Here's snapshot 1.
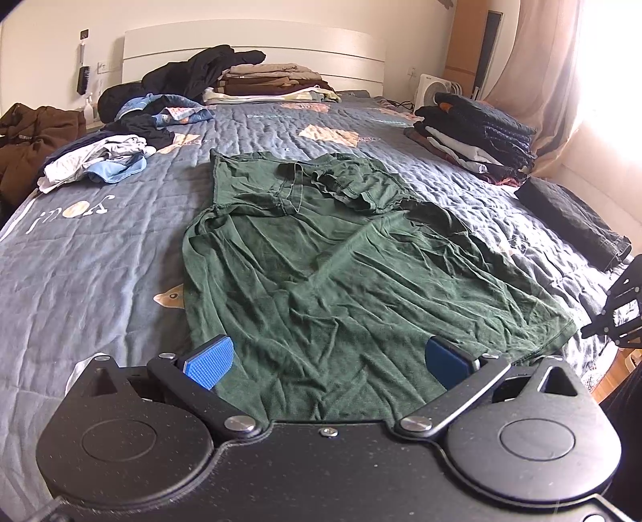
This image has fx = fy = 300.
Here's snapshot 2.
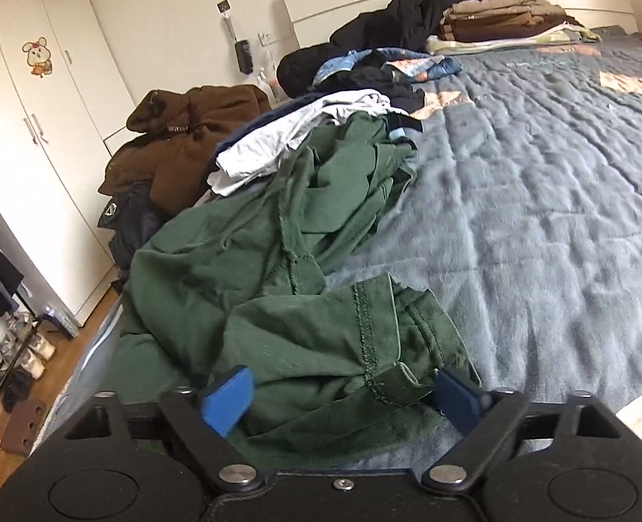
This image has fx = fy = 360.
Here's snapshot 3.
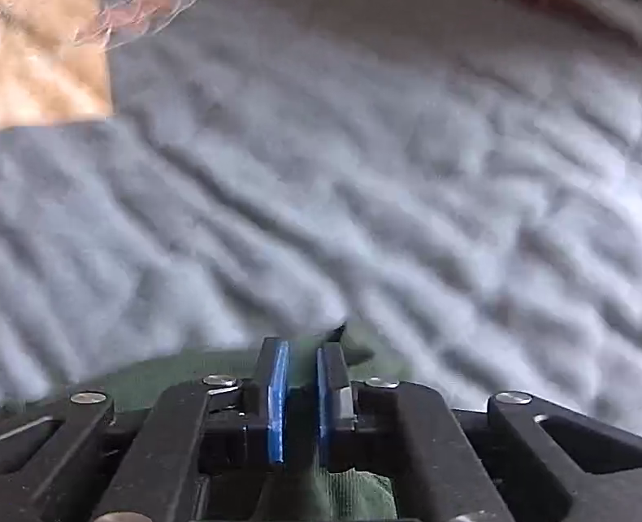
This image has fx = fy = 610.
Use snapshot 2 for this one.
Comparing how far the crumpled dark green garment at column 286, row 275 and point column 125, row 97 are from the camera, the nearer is the crumpled dark green garment at column 286, row 275.
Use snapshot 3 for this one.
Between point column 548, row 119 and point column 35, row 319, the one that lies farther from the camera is point column 548, row 119.
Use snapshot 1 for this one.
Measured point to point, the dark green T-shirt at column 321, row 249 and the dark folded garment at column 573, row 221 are 64.9 centimetres apart.
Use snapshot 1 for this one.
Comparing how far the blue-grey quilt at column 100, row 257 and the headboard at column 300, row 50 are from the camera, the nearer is the blue-grey quilt.
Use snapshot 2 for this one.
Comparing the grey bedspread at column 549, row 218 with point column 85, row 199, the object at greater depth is point column 85, row 199.
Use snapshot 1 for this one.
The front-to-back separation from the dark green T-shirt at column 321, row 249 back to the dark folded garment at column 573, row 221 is 15.1 centimetres.
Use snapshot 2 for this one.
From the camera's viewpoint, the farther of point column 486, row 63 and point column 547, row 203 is point column 486, row 63.
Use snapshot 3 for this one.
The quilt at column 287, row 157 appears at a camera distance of 26.7 centimetres.
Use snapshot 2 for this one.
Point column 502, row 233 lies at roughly 25.7 centimetres from the camera.
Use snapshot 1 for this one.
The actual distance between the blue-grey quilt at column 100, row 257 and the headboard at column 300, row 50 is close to 179.5 centimetres.
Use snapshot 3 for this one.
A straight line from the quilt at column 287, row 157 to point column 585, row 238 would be 13.6 centimetres long.
